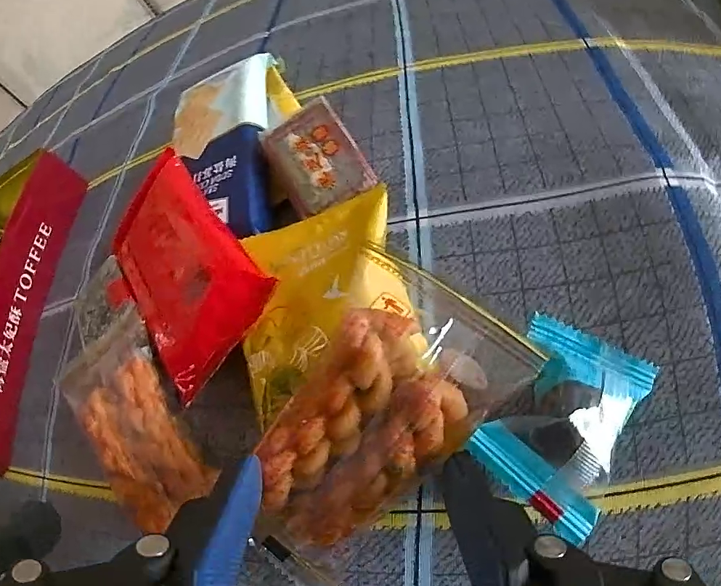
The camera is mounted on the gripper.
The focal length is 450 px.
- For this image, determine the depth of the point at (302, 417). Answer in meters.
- approx. 0.12 m
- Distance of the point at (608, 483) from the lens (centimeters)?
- approx. 11 cm
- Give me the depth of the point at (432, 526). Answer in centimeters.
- approx. 12 cm
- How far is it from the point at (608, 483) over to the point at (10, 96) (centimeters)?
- approx. 150 cm
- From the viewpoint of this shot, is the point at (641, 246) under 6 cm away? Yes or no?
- no
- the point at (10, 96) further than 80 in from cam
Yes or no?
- no
